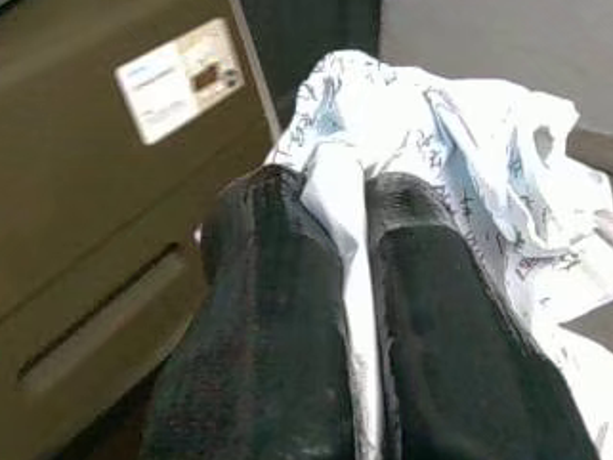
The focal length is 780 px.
What depth would a depth sensor at the camera report for the crumpled white paper wrapper @ x=505, y=199 in meters? A rough figure will do.
=> 0.10
Distance of the spot at pixel x=472, y=207 from camera < 0.15 m? (yes/no)
=> Yes
Which of these is closer to the viewer: the spot at pixel x=163, y=115 or the spot at pixel x=438, y=235?
=> spot at pixel x=438, y=235
Could you check if the spot at pixel x=86, y=254 is closer to the camera than 0.3 m? (yes/no)
=> No
